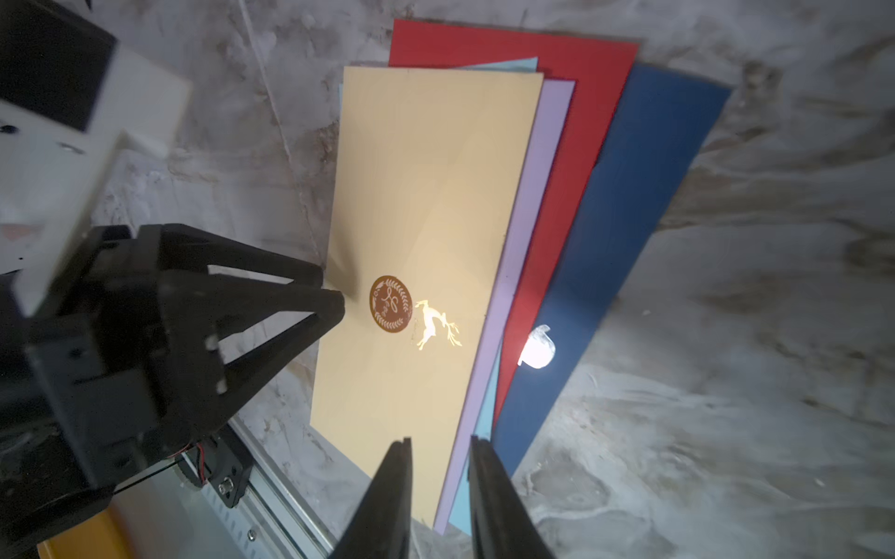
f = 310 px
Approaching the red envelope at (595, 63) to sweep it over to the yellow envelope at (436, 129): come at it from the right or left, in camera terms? right
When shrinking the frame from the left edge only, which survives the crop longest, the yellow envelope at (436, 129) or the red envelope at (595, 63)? the red envelope
